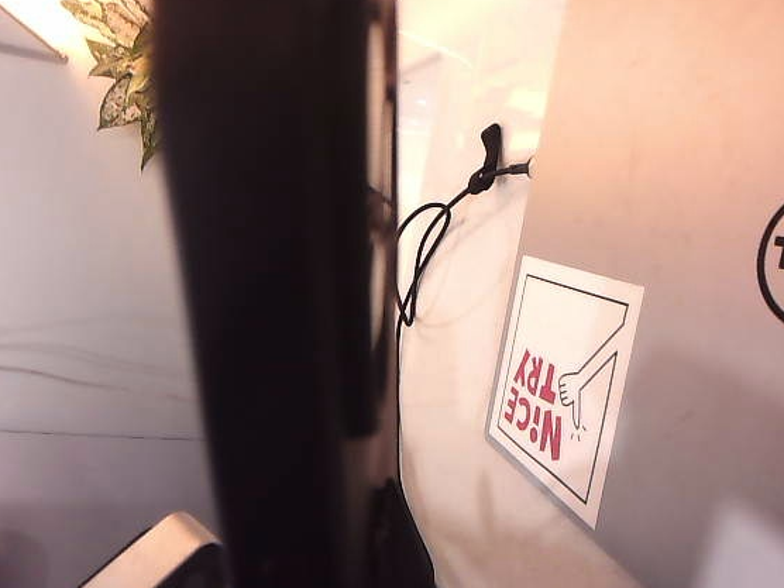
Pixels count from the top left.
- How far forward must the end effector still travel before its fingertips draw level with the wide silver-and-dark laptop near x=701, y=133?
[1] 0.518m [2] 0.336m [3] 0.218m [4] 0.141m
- [4] 0.141m
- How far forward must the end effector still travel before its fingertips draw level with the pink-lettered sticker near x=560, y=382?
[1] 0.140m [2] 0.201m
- [1] 0.140m
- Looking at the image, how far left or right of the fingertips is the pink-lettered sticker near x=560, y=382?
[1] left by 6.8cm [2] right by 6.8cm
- [2] right by 6.8cm
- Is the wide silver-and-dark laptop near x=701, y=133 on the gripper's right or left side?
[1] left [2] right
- [2] right
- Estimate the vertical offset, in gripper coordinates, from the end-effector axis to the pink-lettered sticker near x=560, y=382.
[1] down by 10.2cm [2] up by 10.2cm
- [1] down by 10.2cm
